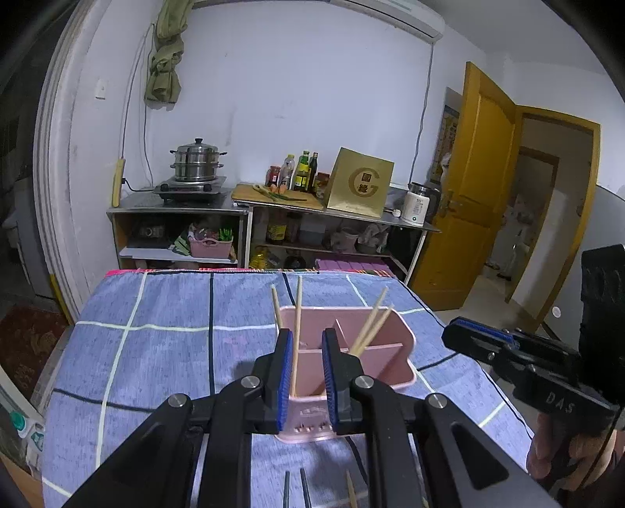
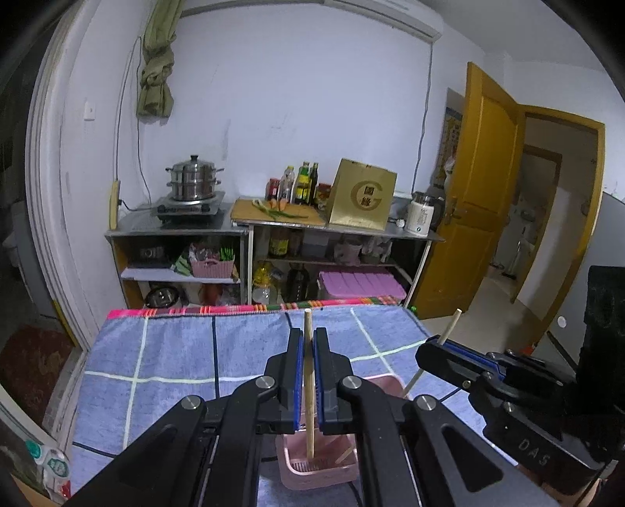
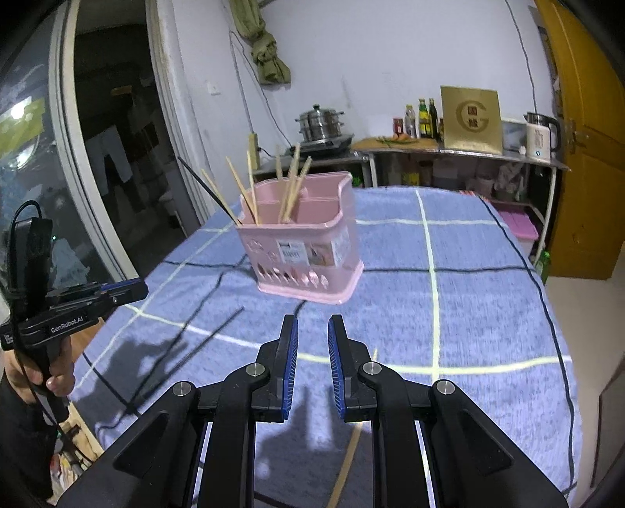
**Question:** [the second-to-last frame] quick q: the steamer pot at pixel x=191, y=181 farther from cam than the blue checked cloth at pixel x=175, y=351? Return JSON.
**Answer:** {"value": true}

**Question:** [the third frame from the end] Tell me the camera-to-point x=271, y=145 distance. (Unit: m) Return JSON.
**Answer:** {"value_m": 1.32}

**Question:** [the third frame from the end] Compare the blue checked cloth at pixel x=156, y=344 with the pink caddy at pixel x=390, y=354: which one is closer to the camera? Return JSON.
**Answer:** {"value": "pink caddy"}

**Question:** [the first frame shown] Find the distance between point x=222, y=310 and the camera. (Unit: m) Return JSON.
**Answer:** {"value_m": 0.42}

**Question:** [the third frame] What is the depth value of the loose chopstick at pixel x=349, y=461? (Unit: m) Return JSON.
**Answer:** {"value_m": 0.14}

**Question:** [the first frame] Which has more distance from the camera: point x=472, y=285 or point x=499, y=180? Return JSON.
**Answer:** {"value": "point x=472, y=285"}

